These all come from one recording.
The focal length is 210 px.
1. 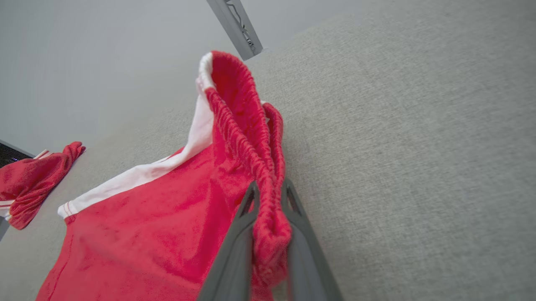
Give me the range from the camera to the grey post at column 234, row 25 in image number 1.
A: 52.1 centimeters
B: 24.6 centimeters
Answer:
A
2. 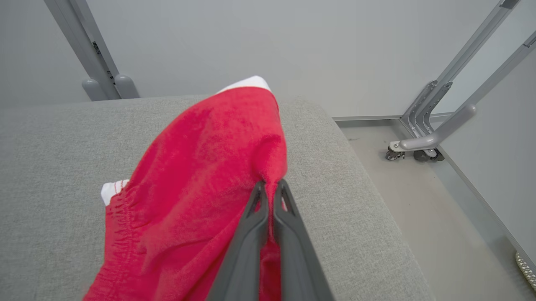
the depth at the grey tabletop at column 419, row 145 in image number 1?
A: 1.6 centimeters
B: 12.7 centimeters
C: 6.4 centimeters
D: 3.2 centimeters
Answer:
B
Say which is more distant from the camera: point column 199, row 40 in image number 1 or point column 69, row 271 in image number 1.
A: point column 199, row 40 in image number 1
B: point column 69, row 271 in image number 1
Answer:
A
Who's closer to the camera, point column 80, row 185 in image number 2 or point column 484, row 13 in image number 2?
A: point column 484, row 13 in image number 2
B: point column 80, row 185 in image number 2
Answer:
B
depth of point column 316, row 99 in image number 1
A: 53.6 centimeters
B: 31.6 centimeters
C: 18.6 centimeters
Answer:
C
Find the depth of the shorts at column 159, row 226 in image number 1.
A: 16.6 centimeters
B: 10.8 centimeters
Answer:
A
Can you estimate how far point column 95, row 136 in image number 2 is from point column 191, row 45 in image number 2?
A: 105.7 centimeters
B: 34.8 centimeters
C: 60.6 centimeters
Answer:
B
